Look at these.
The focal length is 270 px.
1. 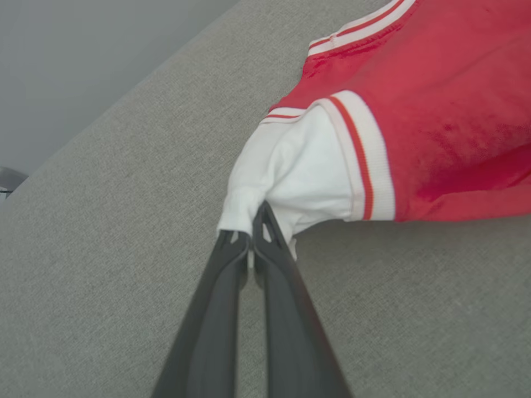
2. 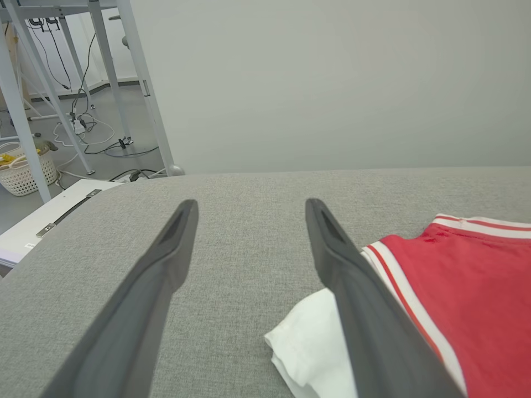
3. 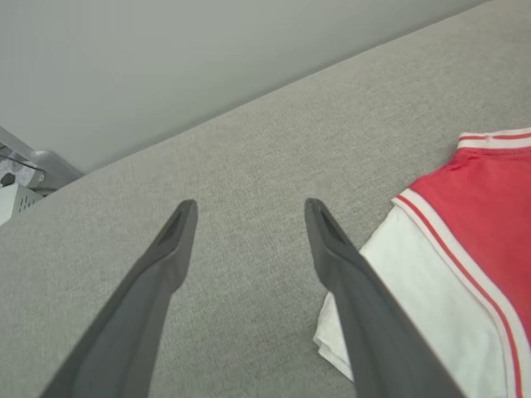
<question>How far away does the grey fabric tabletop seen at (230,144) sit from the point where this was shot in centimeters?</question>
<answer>27.9</answer>
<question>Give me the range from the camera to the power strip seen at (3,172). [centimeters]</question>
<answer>73.3</answer>
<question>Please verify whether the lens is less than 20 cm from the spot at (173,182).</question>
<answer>no</answer>
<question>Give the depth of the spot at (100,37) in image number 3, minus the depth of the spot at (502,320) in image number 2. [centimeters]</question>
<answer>16.6</answer>
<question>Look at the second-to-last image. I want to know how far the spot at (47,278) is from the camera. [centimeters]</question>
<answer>25.1</answer>
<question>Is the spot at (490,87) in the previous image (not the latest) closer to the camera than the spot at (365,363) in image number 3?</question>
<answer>no</answer>
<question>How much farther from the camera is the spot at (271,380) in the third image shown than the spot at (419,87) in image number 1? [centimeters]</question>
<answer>5.7</answer>
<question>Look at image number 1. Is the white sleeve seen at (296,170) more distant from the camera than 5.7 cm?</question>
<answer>yes</answer>
